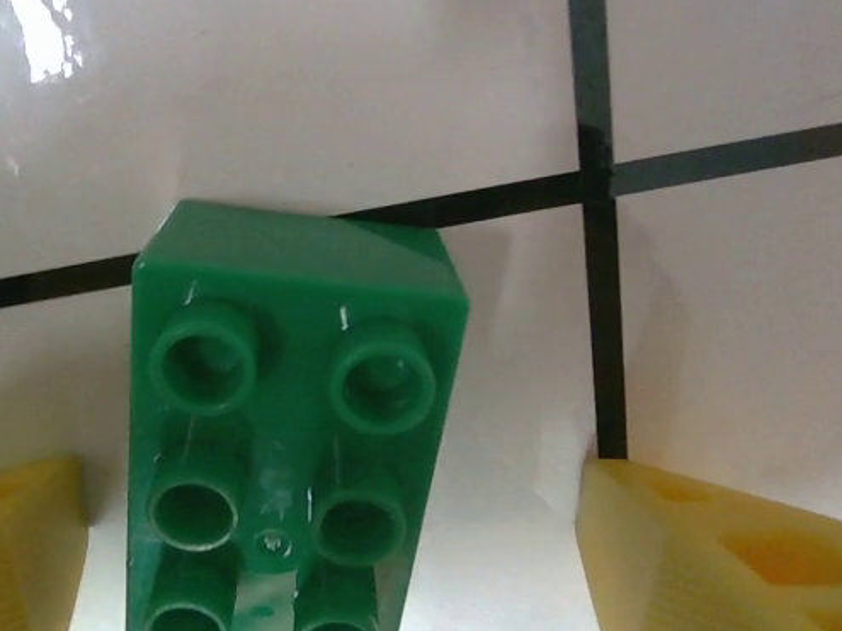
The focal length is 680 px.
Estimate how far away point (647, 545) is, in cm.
7.5
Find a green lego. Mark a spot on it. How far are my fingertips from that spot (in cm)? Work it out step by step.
Where the fingertips would meet: pixel (333, 490), depth ≈ 9.4 cm
Green lego: pixel (298, 339), depth ≈ 6.6 cm
Forward = object depth - fingertip depth = 6.6 - 9.4 = -2.8 cm
Right of the fingertips ≈ -0.4 cm
Down from the fingertips ≈ -2.5 cm
Straight-line distance = √(forward² + right² + down²) = √((-2.8)² + (-0.4)² + (-2.5)²) = 3.8 cm
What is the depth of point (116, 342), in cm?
8.5
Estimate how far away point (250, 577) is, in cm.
7.7
